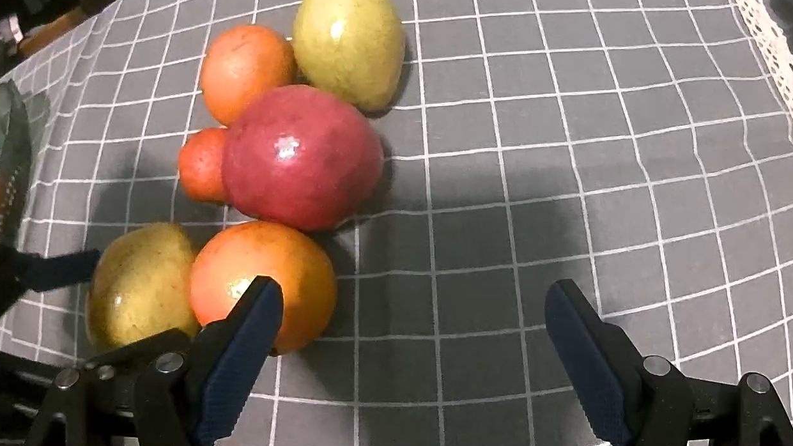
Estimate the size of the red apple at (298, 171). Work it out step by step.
Actual span ≈ 5.8 cm
Opposite edges: (284, 224), (321, 91)
Apparent span = √((321 − 284)² + (224 − 91)²) = 138 px
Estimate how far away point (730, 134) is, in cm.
18.2
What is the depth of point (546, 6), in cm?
23.9
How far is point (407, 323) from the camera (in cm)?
18.0
